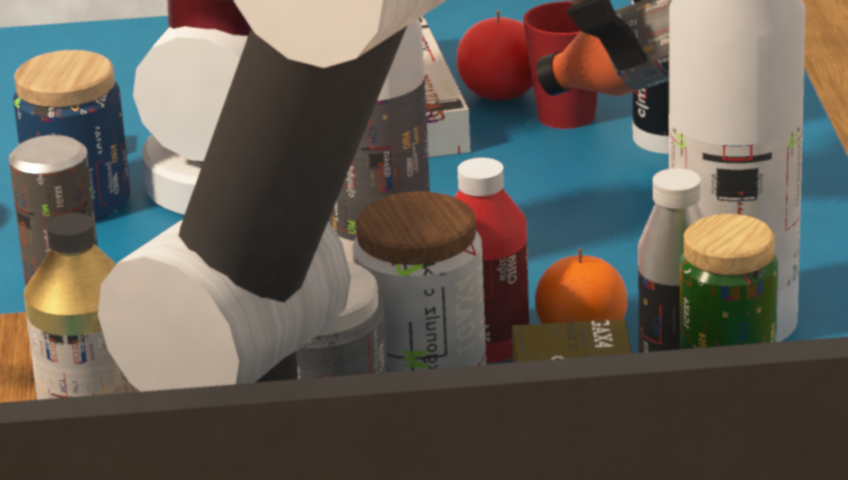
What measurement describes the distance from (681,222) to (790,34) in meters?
0.142

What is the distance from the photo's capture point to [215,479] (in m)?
1.369

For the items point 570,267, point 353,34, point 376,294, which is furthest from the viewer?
point 570,267

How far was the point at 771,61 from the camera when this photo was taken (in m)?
1.726

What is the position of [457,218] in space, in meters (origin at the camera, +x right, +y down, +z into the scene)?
(0.022, -0.014, 1.734)

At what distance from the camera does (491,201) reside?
1.783 metres

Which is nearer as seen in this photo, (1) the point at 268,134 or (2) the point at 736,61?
(1) the point at 268,134

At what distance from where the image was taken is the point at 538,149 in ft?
6.911

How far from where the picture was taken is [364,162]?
1.867 m

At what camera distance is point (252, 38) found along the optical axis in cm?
139.1

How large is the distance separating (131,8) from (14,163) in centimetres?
56.1

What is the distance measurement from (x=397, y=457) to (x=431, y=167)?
28.92 inches

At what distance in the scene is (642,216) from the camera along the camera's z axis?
200.1cm

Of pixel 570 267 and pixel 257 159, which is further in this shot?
pixel 570 267

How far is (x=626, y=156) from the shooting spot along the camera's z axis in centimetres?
208.9

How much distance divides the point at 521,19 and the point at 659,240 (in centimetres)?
65.1

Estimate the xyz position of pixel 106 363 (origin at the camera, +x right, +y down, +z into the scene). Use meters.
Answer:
(-0.202, 0.078, 1.713)
